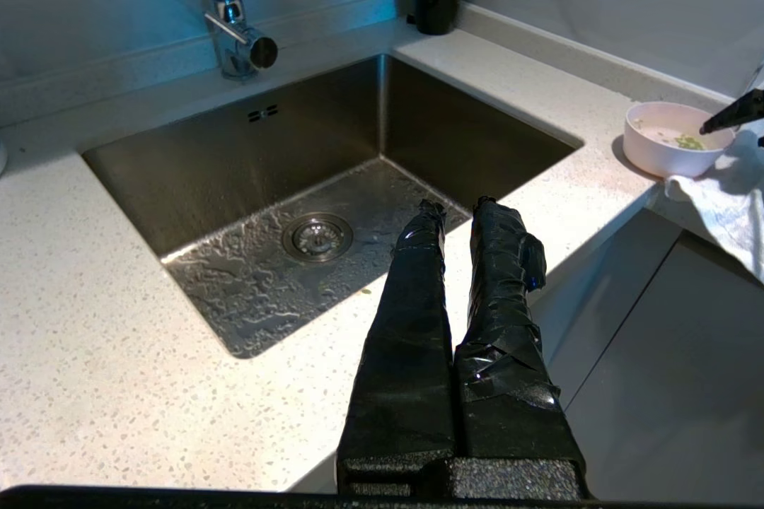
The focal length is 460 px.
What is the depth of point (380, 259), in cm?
73.0
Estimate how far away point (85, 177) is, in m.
0.494
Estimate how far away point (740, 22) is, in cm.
55.4
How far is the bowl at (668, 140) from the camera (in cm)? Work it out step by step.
Real size ≈ 11.6 cm
Endpoints: (624, 134), (725, 148)
Size in the image = √((725 - 624)² + (148 - 134)²) = 102 px
Depth = focal length · real size / size in the image = 460 · 11.6 / 102 = 52.3 cm
